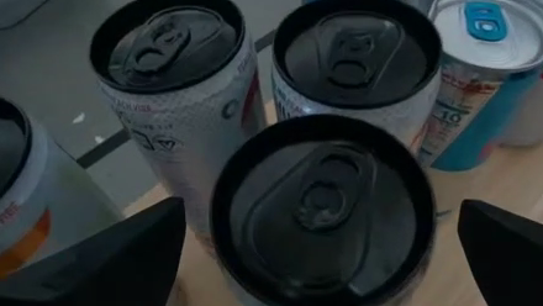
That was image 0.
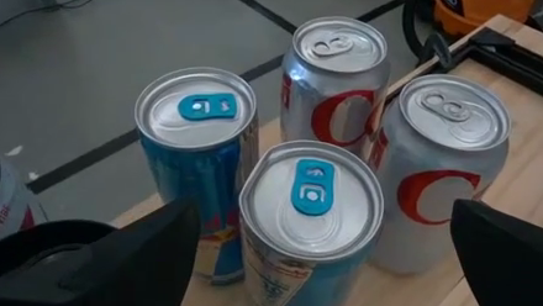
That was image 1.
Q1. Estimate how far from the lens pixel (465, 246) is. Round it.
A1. approximately 10 centimetres

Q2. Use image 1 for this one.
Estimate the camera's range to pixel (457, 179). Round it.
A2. approximately 19 centimetres

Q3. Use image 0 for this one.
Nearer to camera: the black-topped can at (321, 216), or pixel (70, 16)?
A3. the black-topped can at (321, 216)

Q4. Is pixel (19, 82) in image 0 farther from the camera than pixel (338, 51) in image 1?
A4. yes

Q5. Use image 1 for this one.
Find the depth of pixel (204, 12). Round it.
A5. approximately 210 centimetres

